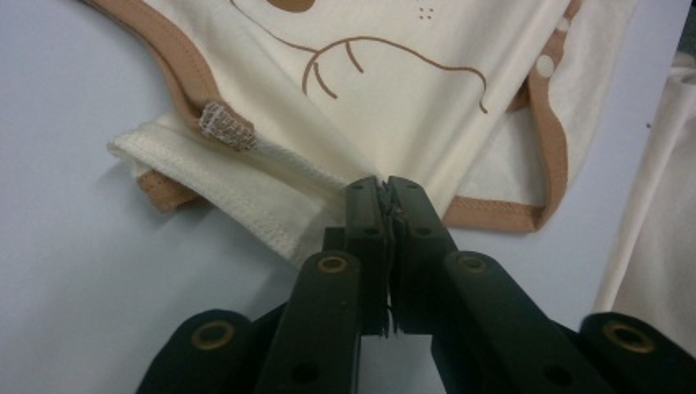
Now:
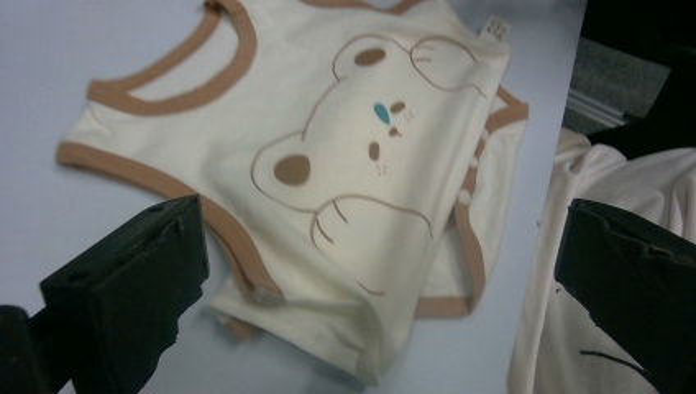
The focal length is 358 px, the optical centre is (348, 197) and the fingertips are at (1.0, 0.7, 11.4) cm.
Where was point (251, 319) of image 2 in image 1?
[183, 176]
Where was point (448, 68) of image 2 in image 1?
out of view
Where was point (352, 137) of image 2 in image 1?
out of view
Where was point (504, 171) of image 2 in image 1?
[607, 44]
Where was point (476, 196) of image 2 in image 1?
[561, 70]
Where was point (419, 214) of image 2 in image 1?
[475, 71]
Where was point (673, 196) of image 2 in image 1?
out of view
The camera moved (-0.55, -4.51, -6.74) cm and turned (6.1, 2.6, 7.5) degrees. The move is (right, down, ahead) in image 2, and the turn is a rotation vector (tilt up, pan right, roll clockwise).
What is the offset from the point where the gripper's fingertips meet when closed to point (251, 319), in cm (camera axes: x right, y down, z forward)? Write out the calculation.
In image 1: (183, 176)
Lens distortion: small
With the camera's turn undone = (183, 176) rotated by (-6.1, -2.6, -7.5) degrees = (164, 237)
Shift in x = 164 - 251 = -87 px
Pixels from centre = 164 - 348 = -184 px
Depth = (focal length · move right - pixels from centre · move ahead) / shift = (358 · (-0.55) - (-184) · (-6.74)) / (-87) = (-196.9 - 1240.16) / (-87) = -1437.06 / (-87) = 16.5 cm
Right of the camera = (x - centre x) · depth / focal length = (251 - 348) · 16.5 / 358 = -4.5 cm
Down from the camera = (y - centre y) · depth / focal length = (319 - 197) · 16.5 / 358 = 5.6 cm
Offset = (right, down, depth) - fingertips = (-4.5, 5.6, 16.5) - (1.0, 0.7, 11.4) = (-5.5, 4.9, 5.1) cm
Between the fingers? no
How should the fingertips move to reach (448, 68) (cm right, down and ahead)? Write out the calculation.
In image 1: out of view, so can't triangulate
Estimated depth ≈ 27.4 cm
Right of the camera ≈ 7.8 cm
Down from the camera ≈ -10.0 cm
Offset = (right, down, depth) - fingertips = (7.8, -10.0, 27.4) - (1.0, 0.7, 11.4) = (6.8, -10.7, 16.0) cm
Between the fingers? no
